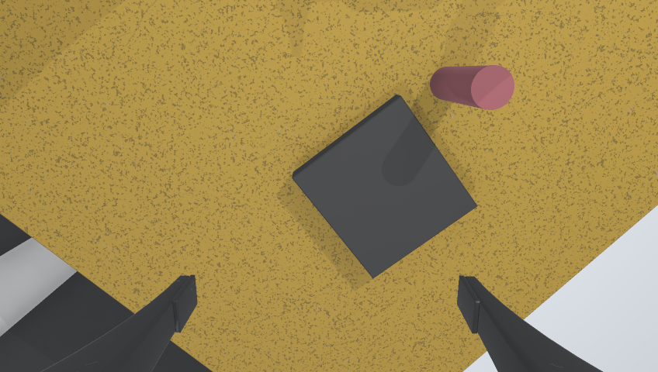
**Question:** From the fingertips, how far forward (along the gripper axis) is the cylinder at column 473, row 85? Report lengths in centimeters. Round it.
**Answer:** 10cm in the pointing direction.

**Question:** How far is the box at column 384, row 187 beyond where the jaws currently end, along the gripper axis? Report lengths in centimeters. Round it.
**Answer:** 16cm or so.

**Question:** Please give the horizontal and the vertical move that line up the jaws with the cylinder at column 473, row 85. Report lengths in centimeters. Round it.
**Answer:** Slide 8cm to the right and 7cm up.

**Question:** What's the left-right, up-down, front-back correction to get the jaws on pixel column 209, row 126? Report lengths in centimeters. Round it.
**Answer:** That's 9cm to the left, 4cm up and 17cm forward.

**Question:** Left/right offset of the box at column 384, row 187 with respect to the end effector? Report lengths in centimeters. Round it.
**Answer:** Estimate: 4cm to the right.

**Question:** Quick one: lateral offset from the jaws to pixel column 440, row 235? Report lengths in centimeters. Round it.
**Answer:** Roughly 9cm to the right.

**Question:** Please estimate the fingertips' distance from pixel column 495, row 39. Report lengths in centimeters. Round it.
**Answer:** About 24cm.

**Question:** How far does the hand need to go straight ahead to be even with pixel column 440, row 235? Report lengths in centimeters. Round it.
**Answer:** Around 18cm forward.

